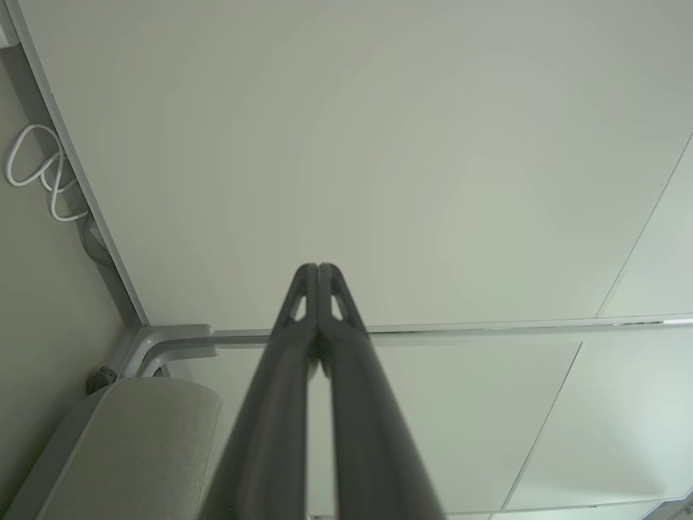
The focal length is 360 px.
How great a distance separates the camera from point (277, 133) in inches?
24.40

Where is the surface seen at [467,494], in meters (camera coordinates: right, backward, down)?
(0.481, -1.429, 0.934)

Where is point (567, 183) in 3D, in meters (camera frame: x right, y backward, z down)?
(0.439, -0.709, -0.152)

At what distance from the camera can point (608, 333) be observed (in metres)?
0.927

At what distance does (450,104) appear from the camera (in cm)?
61.0

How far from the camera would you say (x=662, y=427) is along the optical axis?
47.54 inches

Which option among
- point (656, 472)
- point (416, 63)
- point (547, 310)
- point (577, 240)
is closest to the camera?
point (416, 63)

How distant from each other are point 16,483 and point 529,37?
1124 mm

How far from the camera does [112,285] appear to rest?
847mm

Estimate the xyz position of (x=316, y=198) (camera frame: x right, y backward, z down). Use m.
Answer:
(-0.060, -0.700, -0.124)

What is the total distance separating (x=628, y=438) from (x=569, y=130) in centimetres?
117.7

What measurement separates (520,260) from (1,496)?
41.90 inches

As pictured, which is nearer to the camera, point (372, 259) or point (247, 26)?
point (247, 26)

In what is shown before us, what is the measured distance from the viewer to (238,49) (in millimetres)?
539

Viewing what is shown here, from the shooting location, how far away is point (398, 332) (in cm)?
93.5

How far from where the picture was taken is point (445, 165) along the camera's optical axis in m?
0.674

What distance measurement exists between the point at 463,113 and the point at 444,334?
54.9 cm

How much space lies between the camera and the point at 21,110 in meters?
0.572

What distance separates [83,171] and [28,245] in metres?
0.167

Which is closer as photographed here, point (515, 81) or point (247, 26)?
point (247, 26)

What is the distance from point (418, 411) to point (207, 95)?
1.019 metres

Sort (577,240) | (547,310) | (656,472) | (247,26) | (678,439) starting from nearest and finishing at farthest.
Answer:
(247,26), (577,240), (547,310), (678,439), (656,472)

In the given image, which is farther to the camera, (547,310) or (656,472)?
(656,472)
